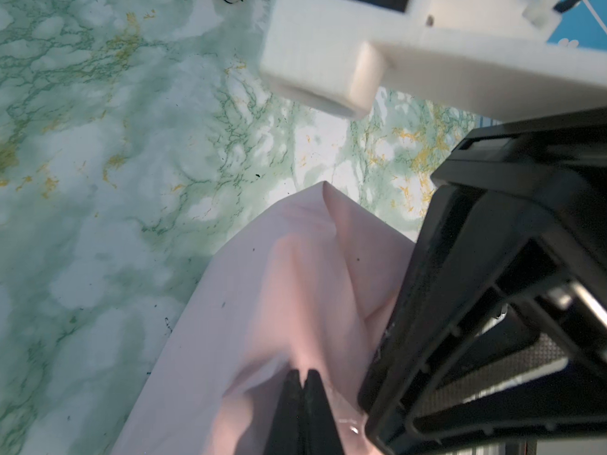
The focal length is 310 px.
Depth of the surface at 55,197 from the viewer? [millimeters] Number only. -> 185
Report the depth value at the surface at 359,182. [millimeters] Number only. -> 338
Which one is deeper in the image, the surface at 59,274 or the surface at 319,350? -> surface at 59,274
How far from the camera would you say the surface at 336,329 is? [millimeters] Number only. -> 110
Work out whether the surface at 221,424 or the surface at 184,70 is the more distant one. -> surface at 184,70
Tell me how far it is between the surface at 359,182 and the surface at 336,329. [millimeters] Number only. -> 246
